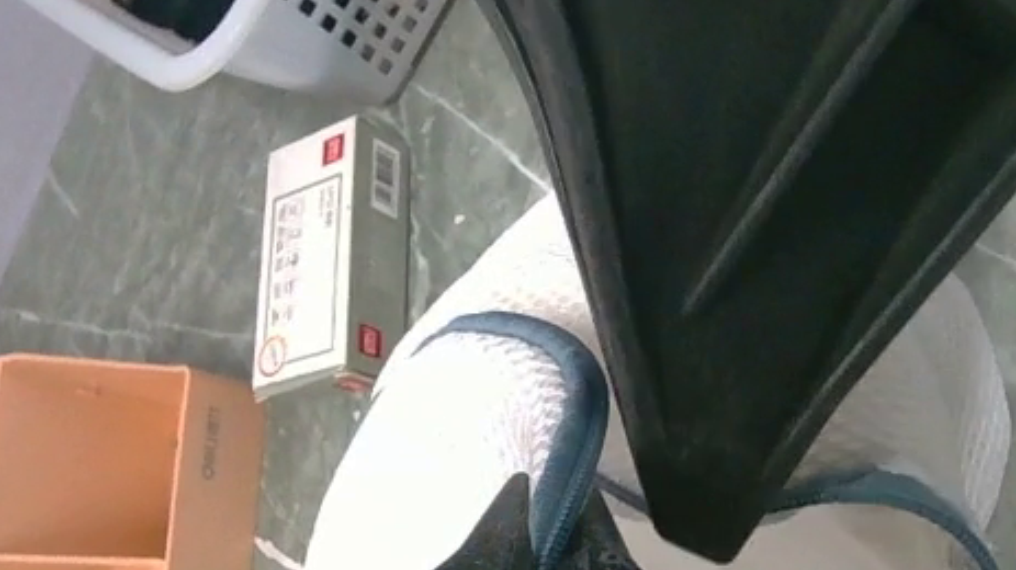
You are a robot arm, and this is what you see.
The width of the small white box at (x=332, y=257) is 62 millimetres.
